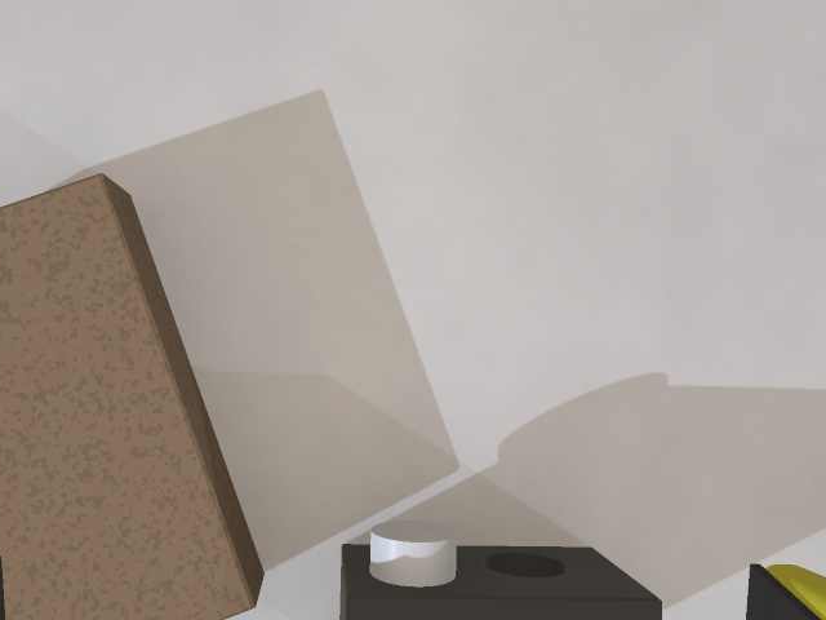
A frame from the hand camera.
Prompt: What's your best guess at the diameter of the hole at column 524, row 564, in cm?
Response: ~2.0cm

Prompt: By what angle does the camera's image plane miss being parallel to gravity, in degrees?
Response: ~82°

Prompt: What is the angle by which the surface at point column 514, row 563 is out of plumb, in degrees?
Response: ~90°

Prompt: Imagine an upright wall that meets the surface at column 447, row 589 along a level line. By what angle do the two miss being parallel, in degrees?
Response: ~2°

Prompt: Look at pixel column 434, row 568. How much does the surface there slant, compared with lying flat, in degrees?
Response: ~22°

